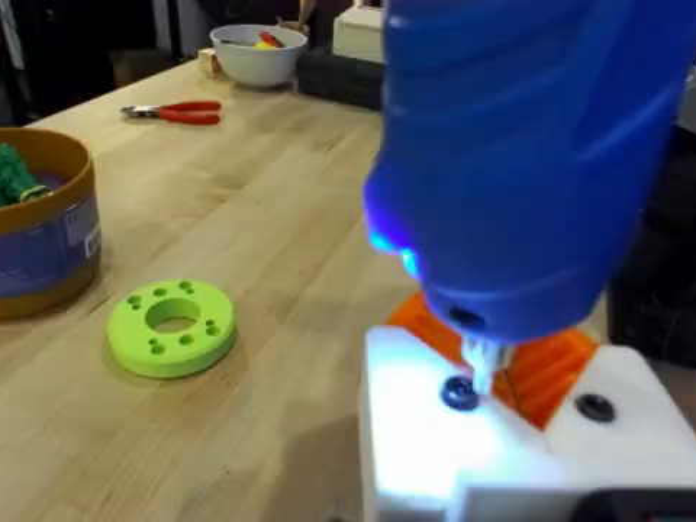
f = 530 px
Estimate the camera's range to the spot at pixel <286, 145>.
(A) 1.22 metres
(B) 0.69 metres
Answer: B
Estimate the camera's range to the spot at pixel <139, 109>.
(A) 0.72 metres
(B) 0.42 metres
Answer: A
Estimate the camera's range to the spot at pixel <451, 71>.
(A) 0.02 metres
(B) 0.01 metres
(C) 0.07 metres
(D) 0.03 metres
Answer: C
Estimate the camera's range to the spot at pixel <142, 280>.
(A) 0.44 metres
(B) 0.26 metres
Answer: A
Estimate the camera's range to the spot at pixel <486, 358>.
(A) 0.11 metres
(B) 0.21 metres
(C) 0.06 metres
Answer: A
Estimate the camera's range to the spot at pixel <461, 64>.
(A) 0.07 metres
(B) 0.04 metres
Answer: A
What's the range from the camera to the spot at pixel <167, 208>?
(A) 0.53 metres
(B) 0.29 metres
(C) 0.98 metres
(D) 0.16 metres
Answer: A
